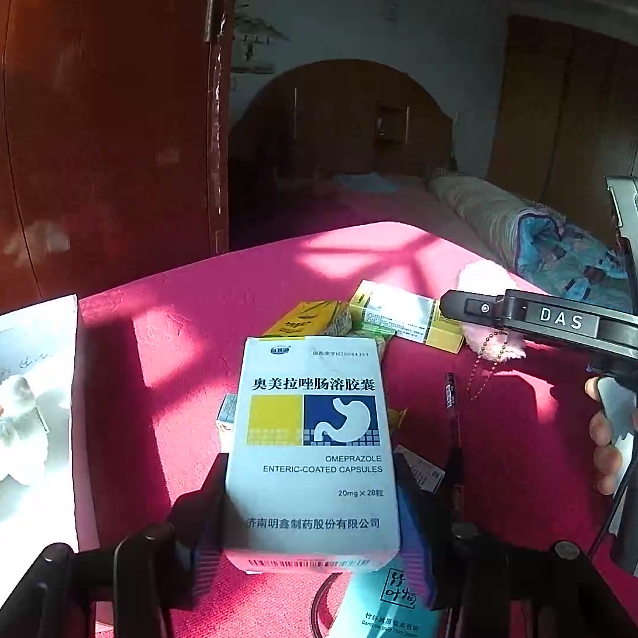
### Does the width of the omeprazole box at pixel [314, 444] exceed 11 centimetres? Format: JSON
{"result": false}

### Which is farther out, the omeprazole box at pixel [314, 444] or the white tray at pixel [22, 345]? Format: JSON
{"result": "white tray"}

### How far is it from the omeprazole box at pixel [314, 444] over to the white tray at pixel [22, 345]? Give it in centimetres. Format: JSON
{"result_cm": 35.4}

